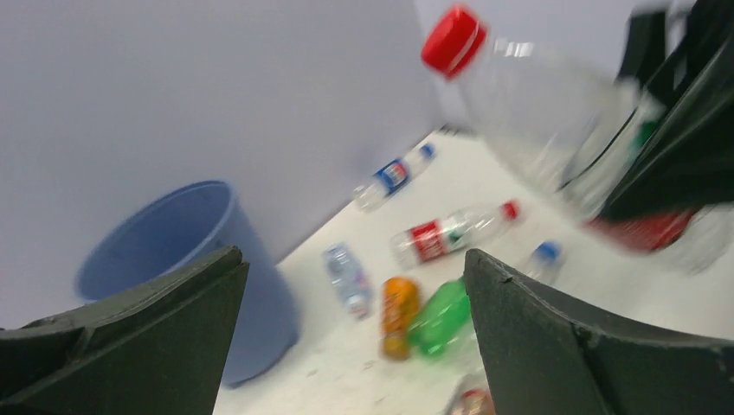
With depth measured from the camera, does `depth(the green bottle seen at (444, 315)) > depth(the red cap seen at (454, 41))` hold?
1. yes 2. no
1
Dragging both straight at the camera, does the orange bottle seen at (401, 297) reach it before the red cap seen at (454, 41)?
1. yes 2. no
2
